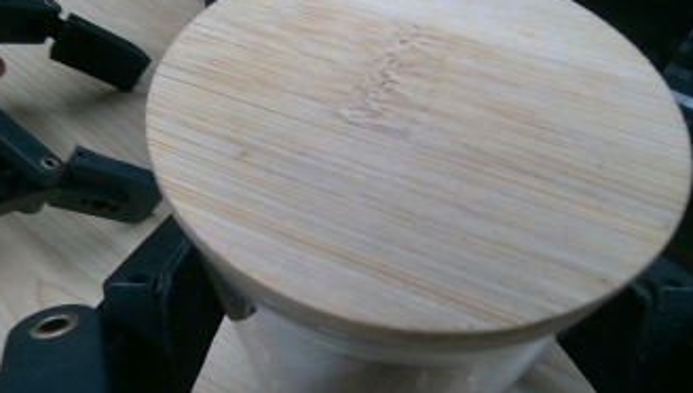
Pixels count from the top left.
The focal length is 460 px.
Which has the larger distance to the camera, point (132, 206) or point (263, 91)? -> point (132, 206)
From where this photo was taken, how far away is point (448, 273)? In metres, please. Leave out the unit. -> 0.049
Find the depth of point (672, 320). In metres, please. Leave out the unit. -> 0.067
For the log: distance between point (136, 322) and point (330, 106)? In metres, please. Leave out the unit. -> 0.041
